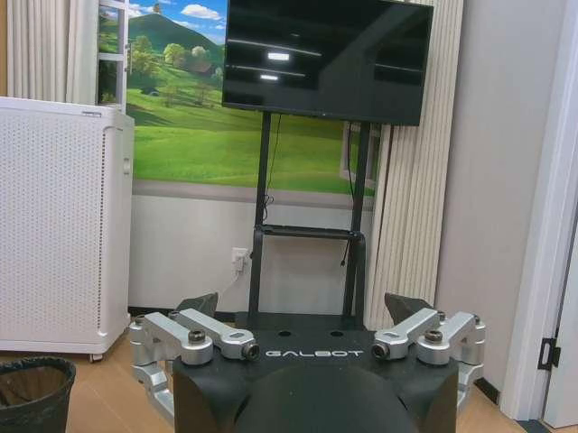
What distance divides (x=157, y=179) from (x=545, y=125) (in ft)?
5.791

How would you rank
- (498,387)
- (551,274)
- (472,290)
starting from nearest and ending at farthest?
(551,274) → (498,387) → (472,290)

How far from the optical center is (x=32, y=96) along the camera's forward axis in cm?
165.5

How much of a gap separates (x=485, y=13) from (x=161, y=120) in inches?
66.04

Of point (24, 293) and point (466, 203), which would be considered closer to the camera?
point (24, 293)

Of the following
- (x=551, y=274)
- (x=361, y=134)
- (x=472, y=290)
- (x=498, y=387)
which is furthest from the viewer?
(x=361, y=134)

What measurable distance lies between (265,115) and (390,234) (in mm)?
898

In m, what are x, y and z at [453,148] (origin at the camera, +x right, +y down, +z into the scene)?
(0.895, -0.375, 1.852)

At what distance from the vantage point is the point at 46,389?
1.010 meters

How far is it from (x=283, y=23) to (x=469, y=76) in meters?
0.960

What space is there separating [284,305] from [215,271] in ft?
1.453

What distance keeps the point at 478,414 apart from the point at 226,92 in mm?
1719

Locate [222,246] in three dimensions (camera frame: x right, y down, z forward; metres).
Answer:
(-0.342, 0.153, 1.975)

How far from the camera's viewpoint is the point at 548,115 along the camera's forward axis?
50.00 inches

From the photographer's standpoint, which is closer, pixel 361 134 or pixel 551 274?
pixel 551 274

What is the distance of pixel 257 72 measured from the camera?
5.298 ft

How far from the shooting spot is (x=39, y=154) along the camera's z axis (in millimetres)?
1343

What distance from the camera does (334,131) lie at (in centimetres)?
193.7

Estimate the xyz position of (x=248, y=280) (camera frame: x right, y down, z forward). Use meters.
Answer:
(-0.199, 0.350, 2.006)

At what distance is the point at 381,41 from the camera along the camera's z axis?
1.651 metres

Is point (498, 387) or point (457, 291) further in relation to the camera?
point (457, 291)

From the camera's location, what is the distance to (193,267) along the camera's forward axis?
1.979m

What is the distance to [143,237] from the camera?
1.938 metres
